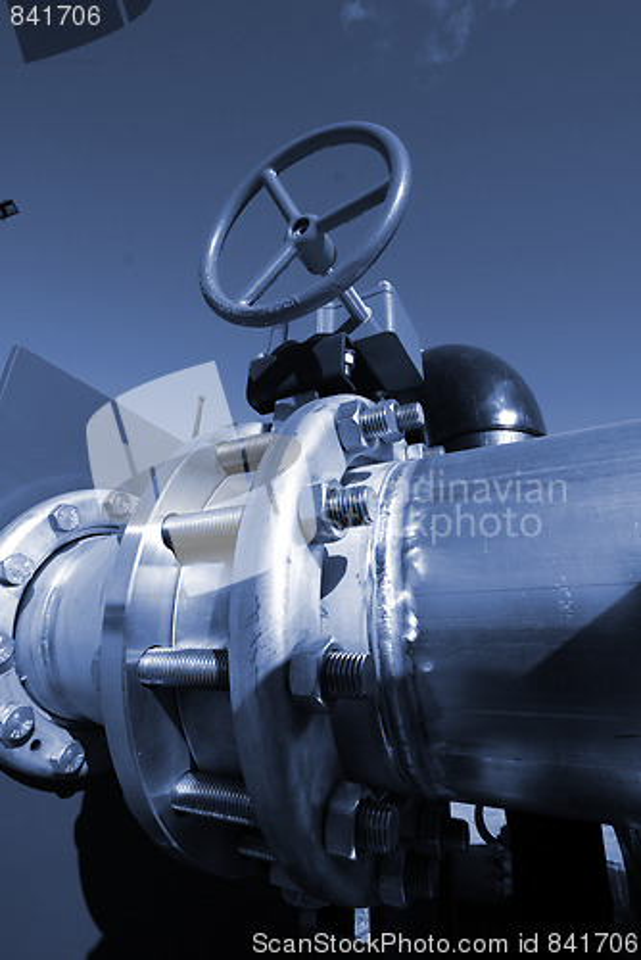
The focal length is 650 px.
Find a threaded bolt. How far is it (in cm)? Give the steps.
Position in the image: (185, 669)
Edges: (139, 667), (227, 669)
Size in pixels = sqrt((227 - 139)^2 + (669 - 667)^2) = 88 px
True size ≈ 5.4 cm
Distance = focal length * true size / size in pixels = 650 * 5.4 / 88 = 39.9 cm
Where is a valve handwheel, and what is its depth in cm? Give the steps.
Position in the image: (311, 231)
Edges: (225, 319), (400, 141)
Size in pixels = sqrt((400 - 225)^2 + (319 - 141)^2) = 250 px
True size ≈ 27.2 cm
Distance = focal length * true size / size in pixels = 650 * 27.2 / 250 = 70.7 cm
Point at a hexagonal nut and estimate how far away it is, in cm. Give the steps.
Position in the image: (344, 820)
Edges: (338, 855), (350, 784)
Size in pixels = sqrt((350 - 338)^2 + (855 - 784)^2) = 72 px
True size ≈ 4.1 cm
Distance = focal length * true size / size in pixels = 650 * 4.1 / 72 = 37.0 cm
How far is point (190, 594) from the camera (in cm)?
44.8
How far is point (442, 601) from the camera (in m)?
0.372
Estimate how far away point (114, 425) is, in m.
0.684
